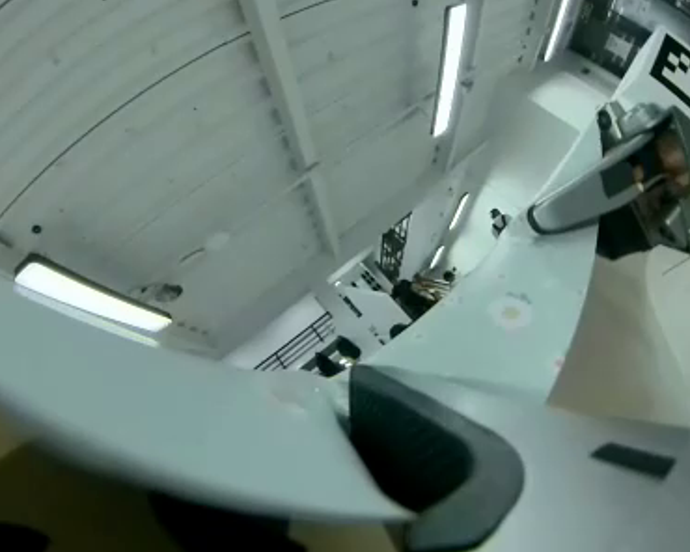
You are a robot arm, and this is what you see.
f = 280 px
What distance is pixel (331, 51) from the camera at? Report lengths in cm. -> about 148.7 cm
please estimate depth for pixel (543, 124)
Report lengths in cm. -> about 312.0 cm
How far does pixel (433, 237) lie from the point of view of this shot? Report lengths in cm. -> about 495.2 cm
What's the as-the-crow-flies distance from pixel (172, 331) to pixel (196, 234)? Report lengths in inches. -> about 47.5 in
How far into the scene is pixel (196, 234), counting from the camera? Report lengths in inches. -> about 78.3 in
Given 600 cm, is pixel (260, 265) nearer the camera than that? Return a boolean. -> true
